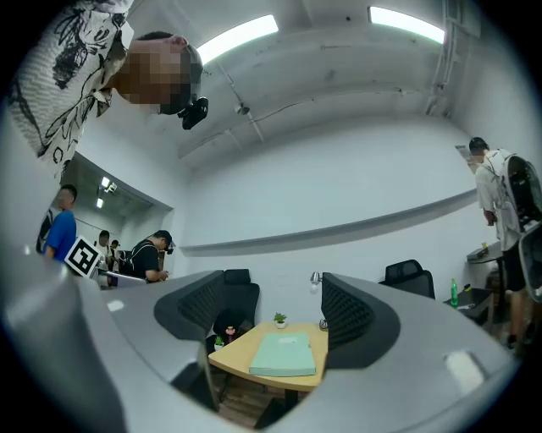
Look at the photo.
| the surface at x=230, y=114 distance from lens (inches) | 65.1 |
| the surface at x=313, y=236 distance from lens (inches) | 51.1 |
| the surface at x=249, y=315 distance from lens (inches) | 41.5 |
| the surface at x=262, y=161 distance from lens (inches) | 69.9 |
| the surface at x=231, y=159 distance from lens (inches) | 81.9 |
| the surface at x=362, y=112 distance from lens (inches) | 56.0 |
